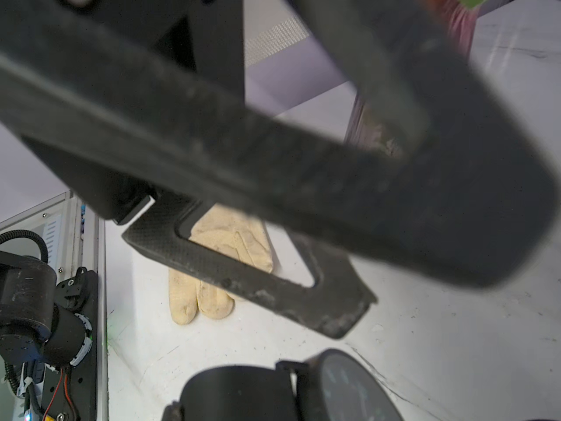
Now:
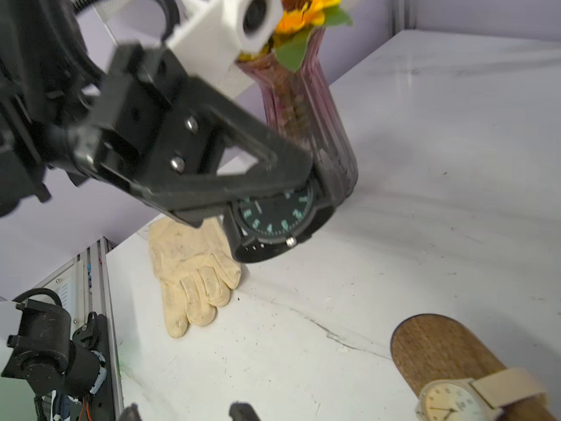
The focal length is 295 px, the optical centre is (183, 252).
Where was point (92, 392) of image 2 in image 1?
[73, 364]
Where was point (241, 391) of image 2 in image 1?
hidden
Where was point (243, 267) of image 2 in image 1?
[275, 259]
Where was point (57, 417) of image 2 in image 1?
[28, 380]
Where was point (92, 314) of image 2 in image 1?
[82, 269]
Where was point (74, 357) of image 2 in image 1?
[57, 325]
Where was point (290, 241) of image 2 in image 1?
moved
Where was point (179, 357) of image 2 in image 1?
[181, 348]
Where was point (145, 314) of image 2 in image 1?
[145, 284]
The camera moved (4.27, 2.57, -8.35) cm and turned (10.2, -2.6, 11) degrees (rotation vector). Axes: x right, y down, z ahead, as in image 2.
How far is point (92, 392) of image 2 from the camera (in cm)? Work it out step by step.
Match in image 1: (73, 364)
Lens distortion: small, but non-square pixels can throw off triangulation
Estimated depth ≈ 41.7 cm
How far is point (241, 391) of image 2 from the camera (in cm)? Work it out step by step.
Match in image 1: hidden, so can't triangulate
Estimated depth ≈ 32.9 cm
